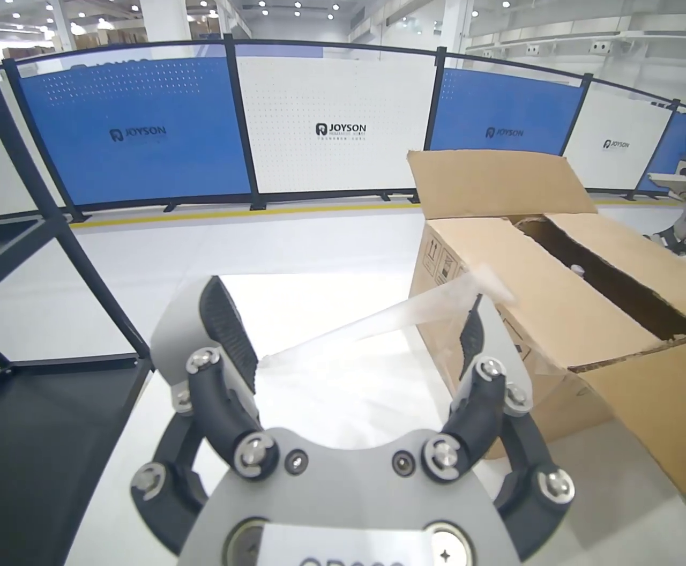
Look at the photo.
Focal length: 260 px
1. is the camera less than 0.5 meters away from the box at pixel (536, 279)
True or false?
True.
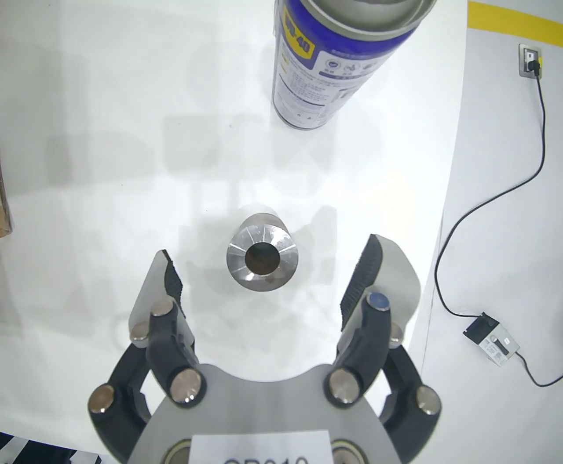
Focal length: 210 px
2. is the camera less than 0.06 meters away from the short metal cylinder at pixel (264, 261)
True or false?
False.
